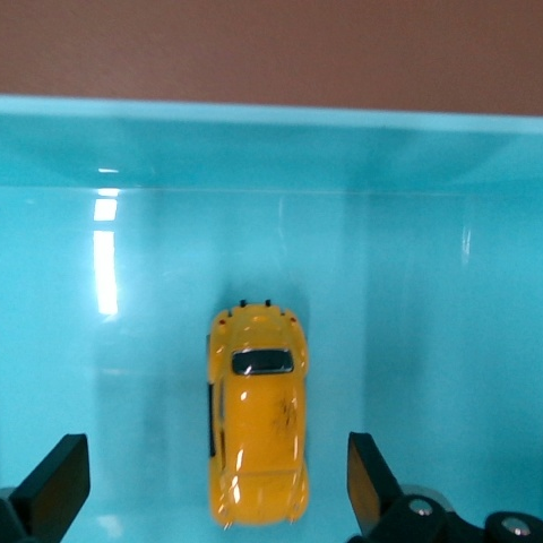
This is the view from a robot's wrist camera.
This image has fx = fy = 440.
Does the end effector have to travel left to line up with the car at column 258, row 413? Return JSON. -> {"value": false}
